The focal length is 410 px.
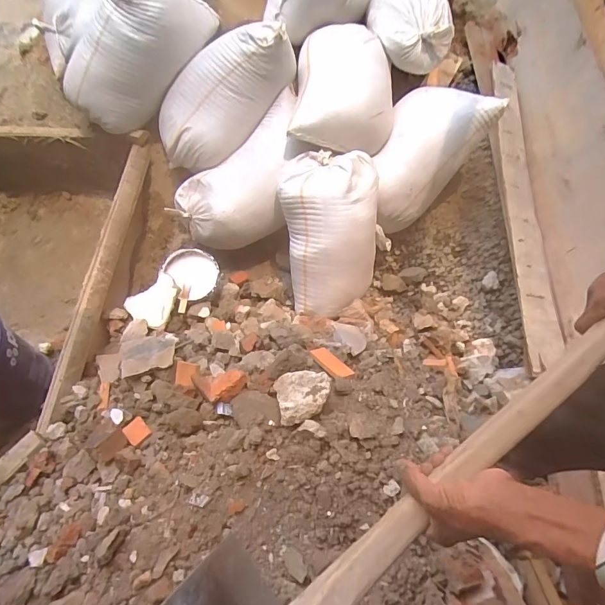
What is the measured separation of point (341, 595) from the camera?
386mm

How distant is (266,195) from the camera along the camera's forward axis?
1.266 metres

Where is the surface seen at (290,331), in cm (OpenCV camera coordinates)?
(-3.1, 7.7, 107.5)

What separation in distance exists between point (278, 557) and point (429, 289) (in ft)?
3.221

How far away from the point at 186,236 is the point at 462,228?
0.995 metres

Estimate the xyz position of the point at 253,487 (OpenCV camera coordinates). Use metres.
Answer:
(-0.096, 0.359, 0.784)

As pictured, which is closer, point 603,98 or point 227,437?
point 227,437

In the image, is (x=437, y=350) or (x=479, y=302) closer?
(x=437, y=350)

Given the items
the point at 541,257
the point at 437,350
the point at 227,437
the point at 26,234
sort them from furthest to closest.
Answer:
the point at 26,234
the point at 541,257
the point at 437,350
the point at 227,437

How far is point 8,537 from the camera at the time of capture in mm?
756

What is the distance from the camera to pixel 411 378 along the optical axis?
102.8cm

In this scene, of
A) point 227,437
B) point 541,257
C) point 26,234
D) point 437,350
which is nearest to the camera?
point 227,437

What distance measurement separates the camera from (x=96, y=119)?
50.42 inches

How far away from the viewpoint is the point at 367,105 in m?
1.361

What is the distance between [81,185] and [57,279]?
386 millimetres

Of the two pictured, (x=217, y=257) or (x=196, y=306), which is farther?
(x=217, y=257)

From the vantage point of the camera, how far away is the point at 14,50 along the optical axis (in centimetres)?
197.1

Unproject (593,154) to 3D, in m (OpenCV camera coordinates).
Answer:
(0.848, -0.431, 1.212)

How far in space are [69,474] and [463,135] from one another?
4.590ft

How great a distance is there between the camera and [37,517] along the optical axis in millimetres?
773

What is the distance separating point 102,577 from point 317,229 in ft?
2.982

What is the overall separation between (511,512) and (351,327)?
0.775 metres

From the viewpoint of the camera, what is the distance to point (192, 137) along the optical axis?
4.222 feet
